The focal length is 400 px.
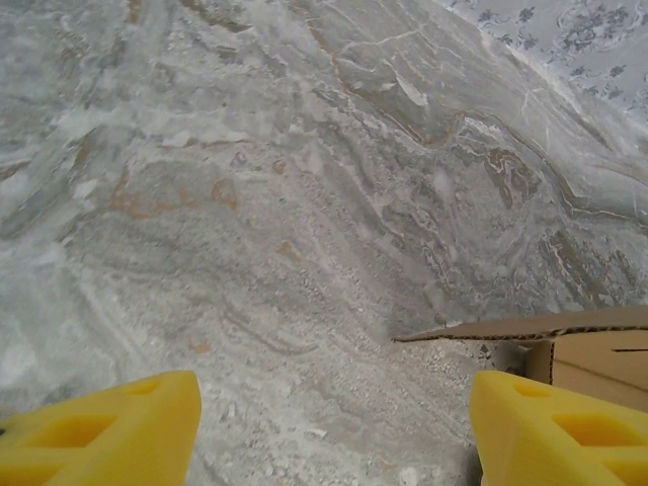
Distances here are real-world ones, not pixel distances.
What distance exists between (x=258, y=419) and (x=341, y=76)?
0.672ft

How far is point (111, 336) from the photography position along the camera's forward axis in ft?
0.531

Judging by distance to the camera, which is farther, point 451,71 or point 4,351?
point 451,71

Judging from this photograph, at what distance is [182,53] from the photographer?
21.3cm

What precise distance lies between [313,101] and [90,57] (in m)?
0.117

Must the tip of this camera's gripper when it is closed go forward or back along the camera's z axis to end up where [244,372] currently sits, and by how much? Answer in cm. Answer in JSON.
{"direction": "forward", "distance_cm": 8.5}

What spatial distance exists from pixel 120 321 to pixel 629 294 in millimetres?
351

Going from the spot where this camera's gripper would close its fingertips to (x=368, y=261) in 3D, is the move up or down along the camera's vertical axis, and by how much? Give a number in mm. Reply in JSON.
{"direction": "up", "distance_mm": 25}

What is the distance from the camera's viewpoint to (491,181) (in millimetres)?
281

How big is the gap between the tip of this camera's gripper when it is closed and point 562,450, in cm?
4.8

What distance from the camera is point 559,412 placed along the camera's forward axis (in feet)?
0.225

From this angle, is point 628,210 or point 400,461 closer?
point 400,461

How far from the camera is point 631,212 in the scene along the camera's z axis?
342 mm

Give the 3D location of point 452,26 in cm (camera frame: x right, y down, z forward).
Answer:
(9.9, -17.5, 31.8)

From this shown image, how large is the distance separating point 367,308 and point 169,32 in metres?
0.183

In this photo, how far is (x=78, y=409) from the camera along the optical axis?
0.232 feet

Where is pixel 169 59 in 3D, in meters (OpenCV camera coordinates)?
(-0.085, -0.098, 0.209)

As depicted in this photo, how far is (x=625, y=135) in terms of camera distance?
0.377 metres

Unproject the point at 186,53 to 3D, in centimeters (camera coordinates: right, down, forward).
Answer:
(-7.7, -10.4, 21.4)

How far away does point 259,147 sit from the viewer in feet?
0.706

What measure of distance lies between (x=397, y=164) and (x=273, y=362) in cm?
14.2

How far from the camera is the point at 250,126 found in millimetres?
217

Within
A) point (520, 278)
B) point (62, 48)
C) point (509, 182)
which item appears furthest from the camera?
point (509, 182)

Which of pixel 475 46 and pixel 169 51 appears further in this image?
pixel 475 46

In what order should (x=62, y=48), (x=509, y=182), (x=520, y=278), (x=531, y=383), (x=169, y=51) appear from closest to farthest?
(x=531, y=383), (x=62, y=48), (x=169, y=51), (x=520, y=278), (x=509, y=182)

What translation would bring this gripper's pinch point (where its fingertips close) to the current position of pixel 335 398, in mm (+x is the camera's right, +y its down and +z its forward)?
(2, 40, 98)

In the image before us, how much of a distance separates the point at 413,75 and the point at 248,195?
0.159 meters
